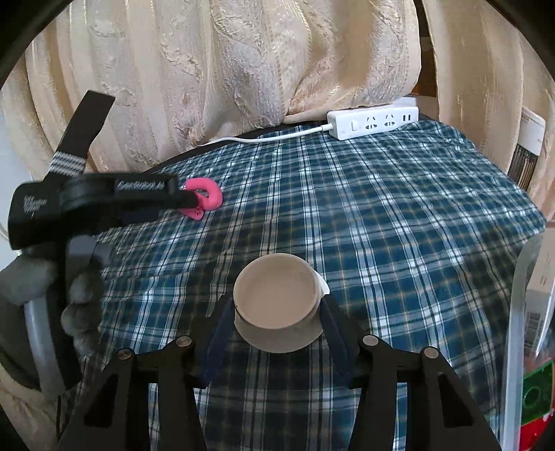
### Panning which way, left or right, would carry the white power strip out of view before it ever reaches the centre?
Left

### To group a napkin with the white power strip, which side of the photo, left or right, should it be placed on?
Right

